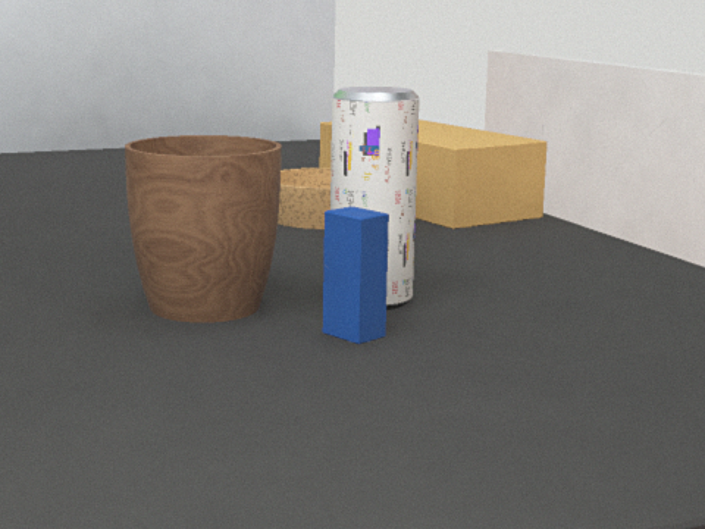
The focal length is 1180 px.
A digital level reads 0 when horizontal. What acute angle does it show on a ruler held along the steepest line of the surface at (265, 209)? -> About 86 degrees
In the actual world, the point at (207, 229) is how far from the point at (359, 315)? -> About 100 millimeters
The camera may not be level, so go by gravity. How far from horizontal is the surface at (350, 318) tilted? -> About 90 degrees
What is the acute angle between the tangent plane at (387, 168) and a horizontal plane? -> About 90 degrees
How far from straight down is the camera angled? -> About 76 degrees
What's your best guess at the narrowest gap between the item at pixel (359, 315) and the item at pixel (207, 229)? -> About 44 millimeters
